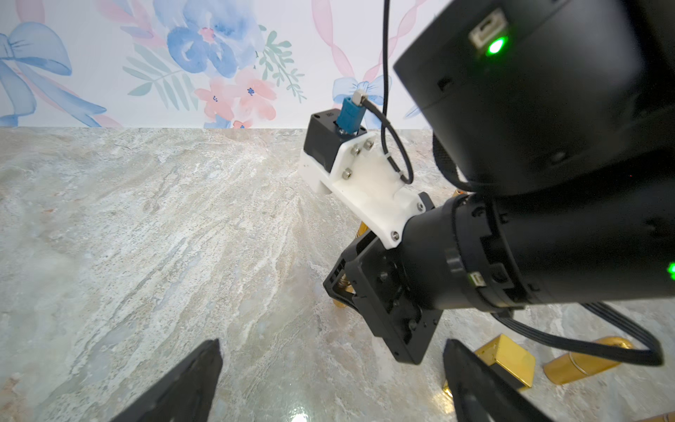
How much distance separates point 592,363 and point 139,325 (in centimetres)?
38.8

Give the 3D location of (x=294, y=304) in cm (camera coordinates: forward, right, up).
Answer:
(23.9, -3.8, -8.6)

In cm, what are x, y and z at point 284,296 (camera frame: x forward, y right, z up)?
(24.3, -4.9, -8.0)

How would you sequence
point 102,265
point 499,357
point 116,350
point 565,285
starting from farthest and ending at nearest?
point 102,265 > point 116,350 > point 499,357 > point 565,285

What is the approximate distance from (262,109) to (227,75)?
0.082m

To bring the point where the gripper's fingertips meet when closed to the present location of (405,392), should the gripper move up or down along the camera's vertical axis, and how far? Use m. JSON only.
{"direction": "down", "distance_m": 0.092}

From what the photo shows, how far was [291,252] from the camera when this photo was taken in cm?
28.3

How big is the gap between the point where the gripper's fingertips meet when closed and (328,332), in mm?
142

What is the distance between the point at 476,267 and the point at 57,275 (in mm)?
347

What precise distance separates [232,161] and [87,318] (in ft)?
0.831

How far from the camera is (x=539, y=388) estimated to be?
0.727ft

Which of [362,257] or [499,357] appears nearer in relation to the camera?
[362,257]

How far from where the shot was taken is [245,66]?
0.435 metres

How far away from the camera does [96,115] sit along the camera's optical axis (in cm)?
41.1

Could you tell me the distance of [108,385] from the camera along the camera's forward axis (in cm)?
17.4

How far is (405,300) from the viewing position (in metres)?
0.138

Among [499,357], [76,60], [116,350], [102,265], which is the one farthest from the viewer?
[76,60]

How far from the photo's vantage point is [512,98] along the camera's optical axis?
2.66 inches

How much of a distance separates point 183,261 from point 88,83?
0.362 metres

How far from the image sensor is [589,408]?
0.711 feet

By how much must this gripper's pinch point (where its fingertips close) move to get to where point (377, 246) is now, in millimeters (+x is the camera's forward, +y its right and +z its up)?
(42, 26, 32)

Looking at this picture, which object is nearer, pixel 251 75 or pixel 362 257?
pixel 362 257

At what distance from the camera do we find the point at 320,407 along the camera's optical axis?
18.5 cm

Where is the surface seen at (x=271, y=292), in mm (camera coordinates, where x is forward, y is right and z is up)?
(245, -64, -76)

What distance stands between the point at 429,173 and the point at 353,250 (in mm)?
374

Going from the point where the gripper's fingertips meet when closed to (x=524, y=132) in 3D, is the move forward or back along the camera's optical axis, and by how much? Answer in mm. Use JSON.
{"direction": "back", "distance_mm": 25}

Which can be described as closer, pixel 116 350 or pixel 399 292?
pixel 399 292
